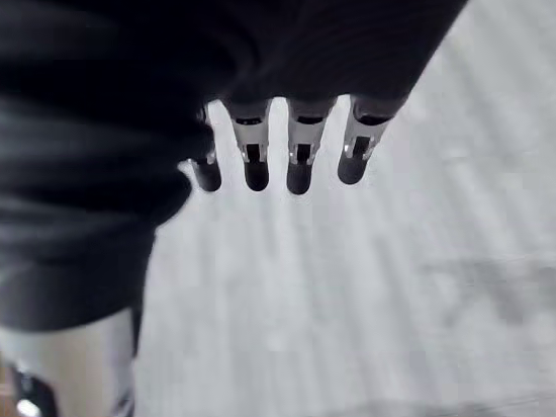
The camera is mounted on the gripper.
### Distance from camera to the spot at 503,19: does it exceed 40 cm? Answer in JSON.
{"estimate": true}

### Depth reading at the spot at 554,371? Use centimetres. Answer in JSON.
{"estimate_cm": 46}

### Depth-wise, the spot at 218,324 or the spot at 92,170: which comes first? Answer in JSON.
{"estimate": "spot at 92,170"}

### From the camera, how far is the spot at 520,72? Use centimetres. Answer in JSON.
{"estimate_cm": 59}

